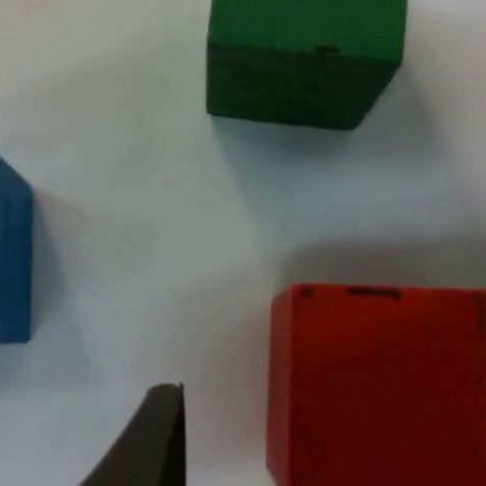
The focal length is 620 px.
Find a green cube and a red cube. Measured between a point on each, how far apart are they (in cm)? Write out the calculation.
Green cube: pixel (304, 58), depth ≈ 15.3 cm
Red cube: pixel (387, 384), depth ≈ 13.6 cm
Gap in the image plane ≈ 7.9 cm
Depth gap = 15.3 - 13.6 = 1.7 cm
Straight-line distance = √(gap in the image plane² + depth gap²) = √(7.9² + 1.7²) = 8.1 cm
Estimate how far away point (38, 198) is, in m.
0.19
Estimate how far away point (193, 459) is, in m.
0.18
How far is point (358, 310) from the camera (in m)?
0.14
